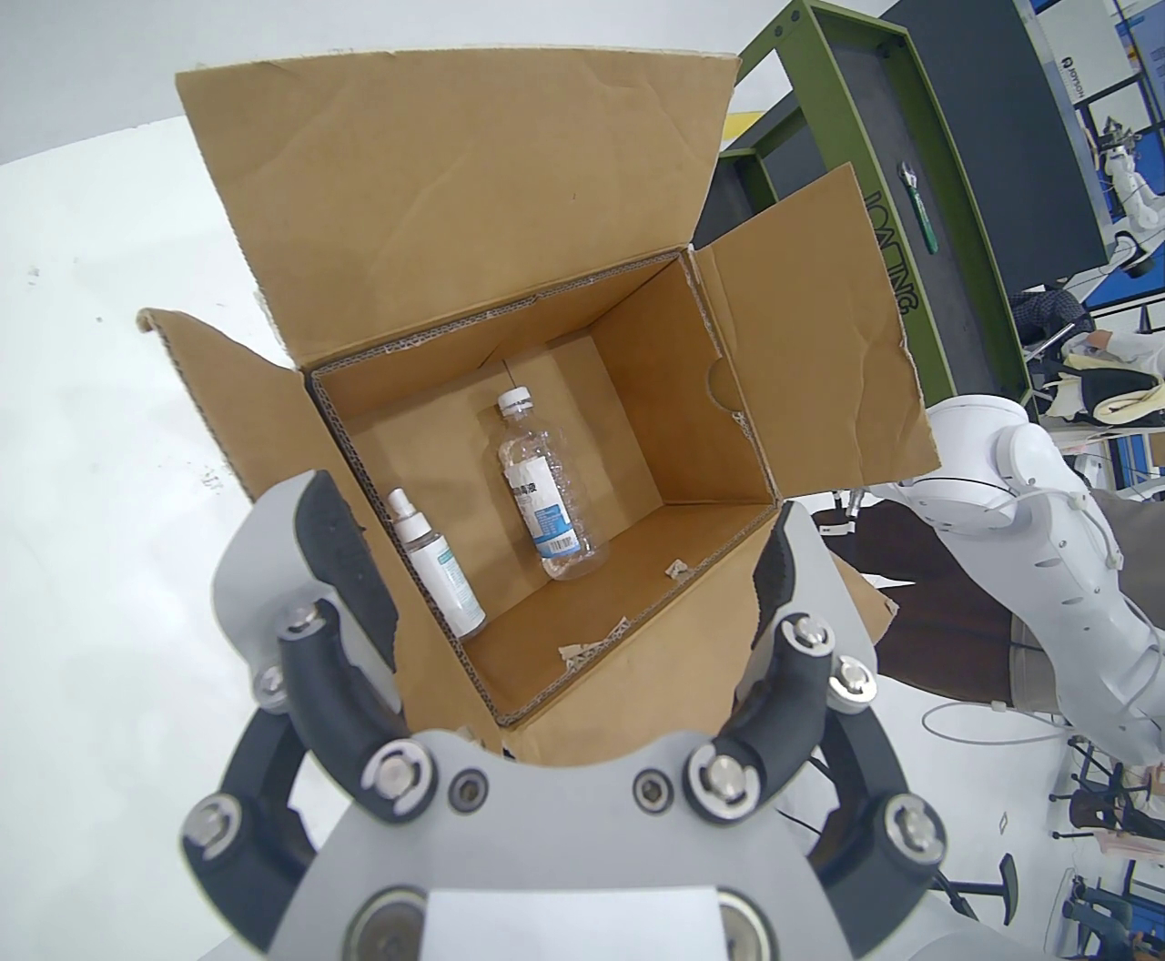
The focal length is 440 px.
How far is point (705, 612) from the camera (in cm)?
31.6
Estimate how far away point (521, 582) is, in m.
0.43
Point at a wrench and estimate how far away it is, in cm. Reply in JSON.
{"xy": [918, 206], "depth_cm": 66.3}
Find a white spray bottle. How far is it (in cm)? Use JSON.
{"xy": [436, 564], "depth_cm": 35.8}
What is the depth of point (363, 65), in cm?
15.3
